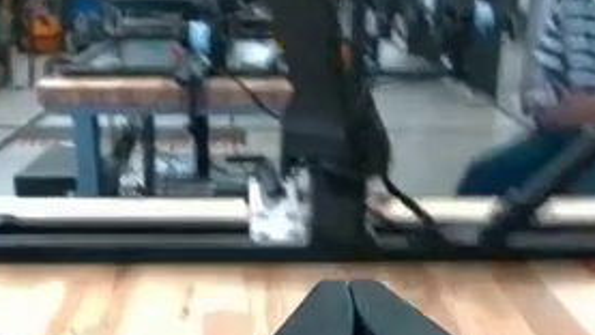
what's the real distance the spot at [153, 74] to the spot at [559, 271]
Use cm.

131.0 cm

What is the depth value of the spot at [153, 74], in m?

1.753 m

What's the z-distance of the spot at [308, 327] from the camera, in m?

0.085 m

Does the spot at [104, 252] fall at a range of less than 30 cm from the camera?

no

